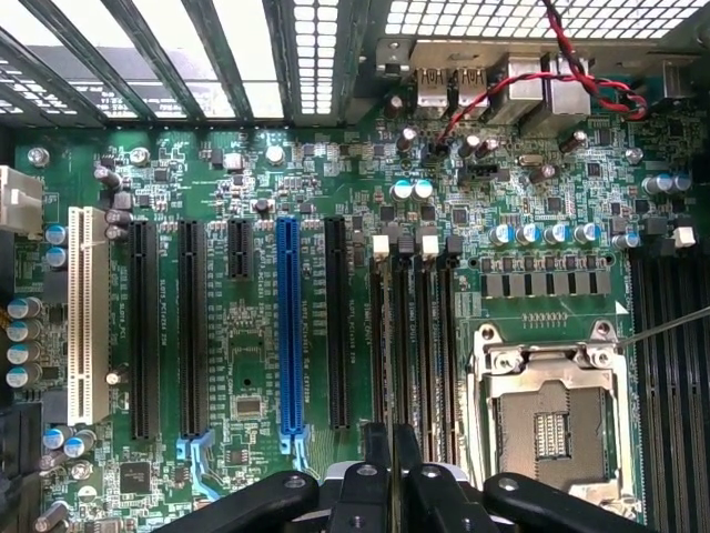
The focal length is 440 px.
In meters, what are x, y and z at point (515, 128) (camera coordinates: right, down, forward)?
(0.076, -0.067, 0.204)

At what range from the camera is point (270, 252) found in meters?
0.192

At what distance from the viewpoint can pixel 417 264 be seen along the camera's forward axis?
0.192 meters

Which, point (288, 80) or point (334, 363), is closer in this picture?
point (288, 80)

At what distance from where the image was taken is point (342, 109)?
18.2 centimetres

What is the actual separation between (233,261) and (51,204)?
0.082 meters

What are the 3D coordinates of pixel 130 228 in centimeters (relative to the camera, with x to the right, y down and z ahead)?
(-9.2, -1.8, 17.9)

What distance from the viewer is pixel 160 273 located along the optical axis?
18.7 cm

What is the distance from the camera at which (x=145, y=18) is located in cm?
11.9

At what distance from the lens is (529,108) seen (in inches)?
7.30

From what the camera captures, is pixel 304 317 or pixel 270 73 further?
pixel 304 317

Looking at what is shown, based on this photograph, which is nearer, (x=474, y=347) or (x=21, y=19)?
(x=21, y=19)

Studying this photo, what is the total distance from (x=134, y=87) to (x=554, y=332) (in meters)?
0.202

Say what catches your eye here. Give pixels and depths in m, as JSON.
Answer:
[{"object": "empty processor socket", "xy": [549, 415], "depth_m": 0.196}, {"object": "motherboard", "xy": [255, 168], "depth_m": 0.194}, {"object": "ram", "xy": [388, 368], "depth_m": 0.191}]

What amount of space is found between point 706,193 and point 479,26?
0.146m

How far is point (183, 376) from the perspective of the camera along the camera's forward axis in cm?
18.1

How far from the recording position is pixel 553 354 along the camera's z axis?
0.197 m

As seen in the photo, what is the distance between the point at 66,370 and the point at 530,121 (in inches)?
8.96
